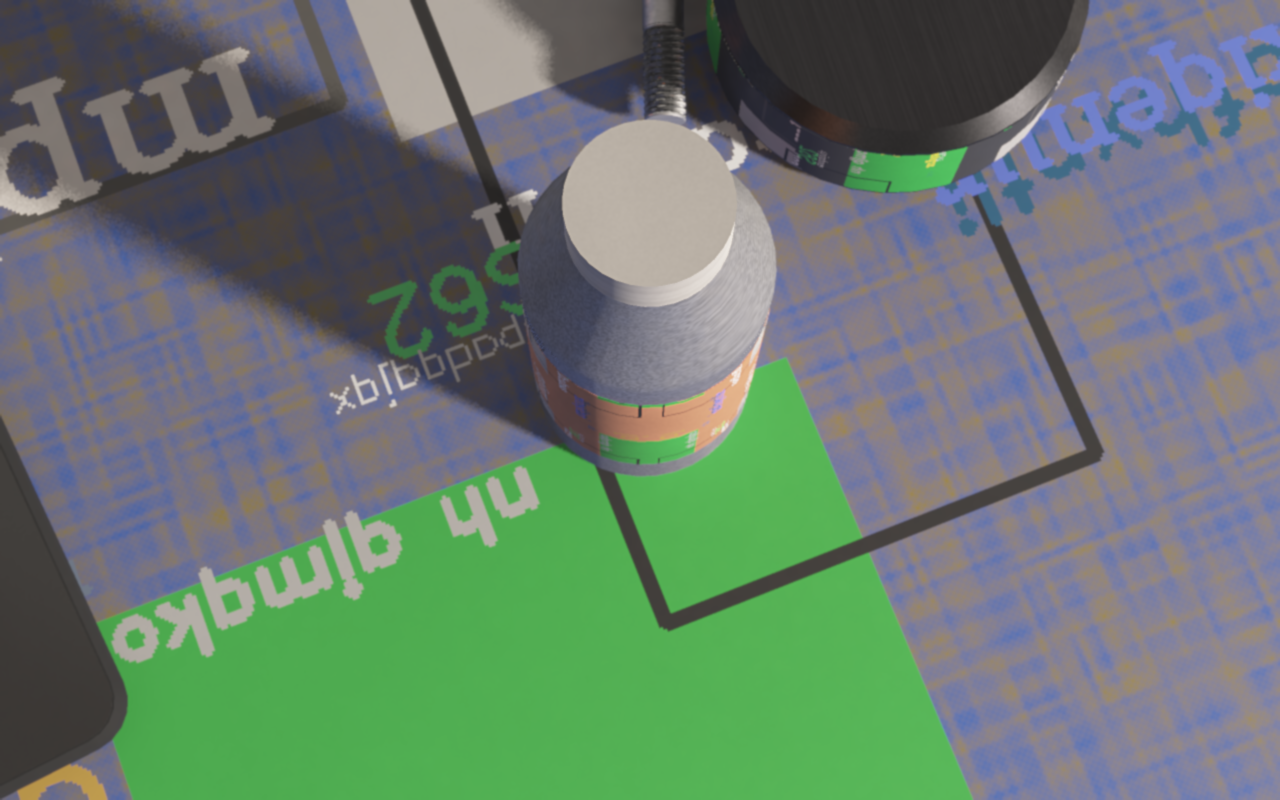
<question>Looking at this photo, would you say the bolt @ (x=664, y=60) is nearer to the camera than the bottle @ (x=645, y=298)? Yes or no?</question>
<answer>no</answer>
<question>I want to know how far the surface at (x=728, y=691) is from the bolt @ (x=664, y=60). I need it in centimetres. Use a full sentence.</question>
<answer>The real-world distance between the surface at (x=728, y=691) and the bolt @ (x=664, y=60) is approximately 14.4 cm.</answer>
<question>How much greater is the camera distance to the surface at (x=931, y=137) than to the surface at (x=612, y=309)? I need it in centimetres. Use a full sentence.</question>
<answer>Taking the surface at (x=612, y=309) as the reference, the surface at (x=931, y=137) is farther away by 8.4 cm.</answer>
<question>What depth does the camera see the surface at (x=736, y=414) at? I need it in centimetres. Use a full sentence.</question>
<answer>The surface at (x=736, y=414) appears at a camera distance of 46.8 cm.</answer>
